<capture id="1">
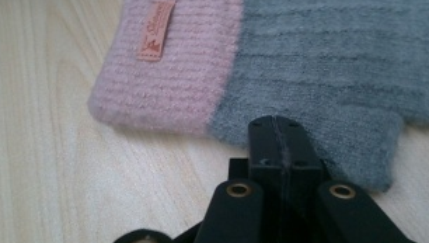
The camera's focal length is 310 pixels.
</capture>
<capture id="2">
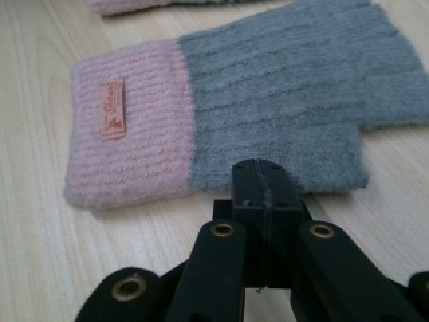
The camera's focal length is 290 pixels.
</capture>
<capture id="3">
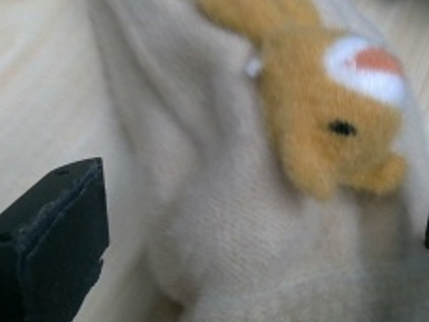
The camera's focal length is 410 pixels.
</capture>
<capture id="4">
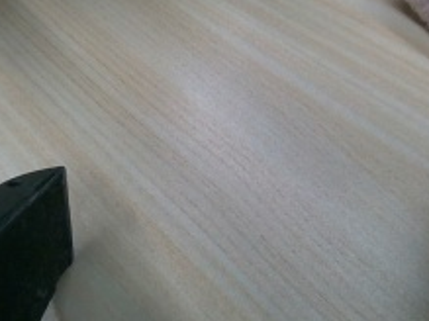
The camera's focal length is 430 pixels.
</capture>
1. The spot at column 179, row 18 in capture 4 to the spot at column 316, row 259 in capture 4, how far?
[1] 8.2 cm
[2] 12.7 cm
[1] 8.2 cm
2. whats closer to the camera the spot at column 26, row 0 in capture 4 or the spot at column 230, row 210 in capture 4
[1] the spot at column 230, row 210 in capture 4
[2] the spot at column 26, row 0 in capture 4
[1] the spot at column 230, row 210 in capture 4
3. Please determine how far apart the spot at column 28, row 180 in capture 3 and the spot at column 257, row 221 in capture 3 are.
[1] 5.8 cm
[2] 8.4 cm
[2] 8.4 cm
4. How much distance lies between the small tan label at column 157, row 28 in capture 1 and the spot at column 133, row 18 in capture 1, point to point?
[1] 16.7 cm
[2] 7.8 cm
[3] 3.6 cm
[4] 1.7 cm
[4] 1.7 cm
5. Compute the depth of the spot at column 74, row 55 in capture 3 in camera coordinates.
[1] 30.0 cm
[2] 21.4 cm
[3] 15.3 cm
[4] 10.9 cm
[3] 15.3 cm
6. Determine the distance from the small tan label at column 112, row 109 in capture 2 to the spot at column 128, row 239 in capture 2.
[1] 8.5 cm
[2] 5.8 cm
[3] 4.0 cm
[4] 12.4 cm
[2] 5.8 cm
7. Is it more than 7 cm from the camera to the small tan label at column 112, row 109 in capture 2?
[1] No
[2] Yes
[2] Yes
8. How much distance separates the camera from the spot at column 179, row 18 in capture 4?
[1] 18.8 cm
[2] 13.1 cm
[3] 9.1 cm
[2] 13.1 cm
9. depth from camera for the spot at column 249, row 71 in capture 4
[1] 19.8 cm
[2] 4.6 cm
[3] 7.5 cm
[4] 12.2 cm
[4] 12.2 cm
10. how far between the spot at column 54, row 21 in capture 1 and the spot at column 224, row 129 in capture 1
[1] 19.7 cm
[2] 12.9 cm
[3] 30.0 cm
[2] 12.9 cm
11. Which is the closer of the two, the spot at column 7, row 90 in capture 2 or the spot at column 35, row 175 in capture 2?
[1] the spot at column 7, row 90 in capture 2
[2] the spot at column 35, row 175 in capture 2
[2] the spot at column 35, row 175 in capture 2
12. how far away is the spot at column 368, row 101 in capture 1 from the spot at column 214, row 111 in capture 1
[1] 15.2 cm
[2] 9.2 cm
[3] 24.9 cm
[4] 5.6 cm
[4] 5.6 cm
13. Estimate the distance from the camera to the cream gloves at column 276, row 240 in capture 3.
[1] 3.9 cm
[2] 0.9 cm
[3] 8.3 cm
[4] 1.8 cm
[3] 8.3 cm
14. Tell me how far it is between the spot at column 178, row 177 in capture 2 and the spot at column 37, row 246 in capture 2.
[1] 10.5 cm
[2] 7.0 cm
[2] 7.0 cm
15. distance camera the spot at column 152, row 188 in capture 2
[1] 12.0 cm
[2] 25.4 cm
[1] 12.0 cm
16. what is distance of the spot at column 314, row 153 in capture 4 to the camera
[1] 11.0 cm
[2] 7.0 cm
[1] 11.0 cm
